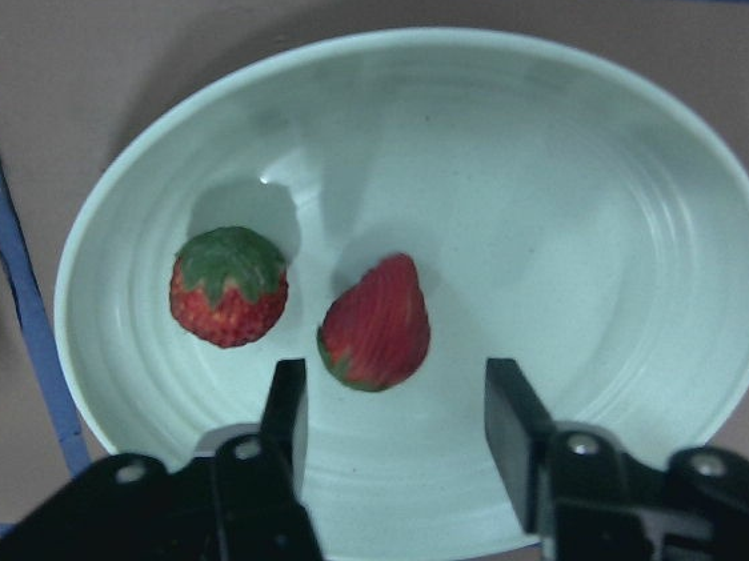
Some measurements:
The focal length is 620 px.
Operator: To centre the plate at (580,227) by trimming the frame, which side should I trim, right or left?
Robot: left
Operator: If a tool sits on the right side of the small red strawberry at (228,280) in the camera's view and pushes it sideways, will the small red strawberry at (228,280) move away from the gripper?
Robot: yes
Operator: To grab the small red strawberry at (228,280), should the gripper move toward the right or left side of the image?
Robot: left
Operator: If a curtain were drawn across the photo starting from the left edge, would the plate at (580,227) be hidden before the centre is?
Robot: no
